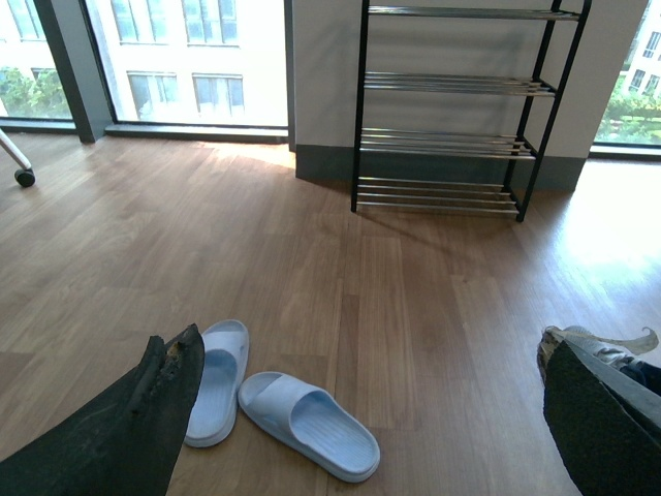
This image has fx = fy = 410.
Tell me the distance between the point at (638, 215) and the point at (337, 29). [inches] 40 in
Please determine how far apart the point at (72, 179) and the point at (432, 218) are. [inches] 47 in
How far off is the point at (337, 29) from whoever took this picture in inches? 45 in
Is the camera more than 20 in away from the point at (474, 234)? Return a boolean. True
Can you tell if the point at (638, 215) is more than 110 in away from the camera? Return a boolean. False
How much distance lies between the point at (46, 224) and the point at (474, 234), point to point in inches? 46 in
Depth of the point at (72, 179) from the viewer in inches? 55 in
